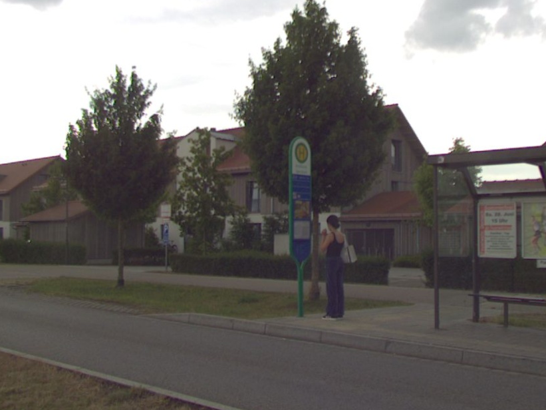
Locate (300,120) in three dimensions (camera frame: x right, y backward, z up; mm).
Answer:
(575, -13728, 1687)

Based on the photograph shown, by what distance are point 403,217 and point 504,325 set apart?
27851 mm

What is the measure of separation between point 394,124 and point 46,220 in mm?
26471

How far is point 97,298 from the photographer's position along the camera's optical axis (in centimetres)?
1583

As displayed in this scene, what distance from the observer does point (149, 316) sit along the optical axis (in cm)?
1178

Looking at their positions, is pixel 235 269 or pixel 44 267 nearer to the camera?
pixel 235 269

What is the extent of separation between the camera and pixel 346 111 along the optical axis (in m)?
13.9

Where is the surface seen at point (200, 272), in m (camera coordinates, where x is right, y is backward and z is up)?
(-2.86, -26.16, -2.59)

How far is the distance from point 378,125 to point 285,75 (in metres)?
2.34

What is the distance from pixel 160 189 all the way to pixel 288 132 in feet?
25.3

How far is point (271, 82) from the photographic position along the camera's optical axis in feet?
47.3

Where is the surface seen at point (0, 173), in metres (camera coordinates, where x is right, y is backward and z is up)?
(-32.19, -78.06, 3.62)

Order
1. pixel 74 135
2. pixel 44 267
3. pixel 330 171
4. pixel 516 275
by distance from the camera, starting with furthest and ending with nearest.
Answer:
1. pixel 44 267
2. pixel 74 135
3. pixel 516 275
4. pixel 330 171

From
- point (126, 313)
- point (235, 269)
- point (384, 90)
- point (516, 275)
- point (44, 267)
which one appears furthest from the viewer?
point (44, 267)

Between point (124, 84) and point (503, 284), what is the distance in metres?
12.5

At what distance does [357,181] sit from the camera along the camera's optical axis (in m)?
14.5

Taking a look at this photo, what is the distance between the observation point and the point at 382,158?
14640 mm

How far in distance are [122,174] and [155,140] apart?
5.42 feet

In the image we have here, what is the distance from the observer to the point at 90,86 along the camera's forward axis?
19285 mm

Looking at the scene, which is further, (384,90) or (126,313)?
(384,90)

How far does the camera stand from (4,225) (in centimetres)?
6985

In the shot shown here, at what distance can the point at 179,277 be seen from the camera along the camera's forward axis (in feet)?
78.0

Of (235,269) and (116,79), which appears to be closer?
(116,79)
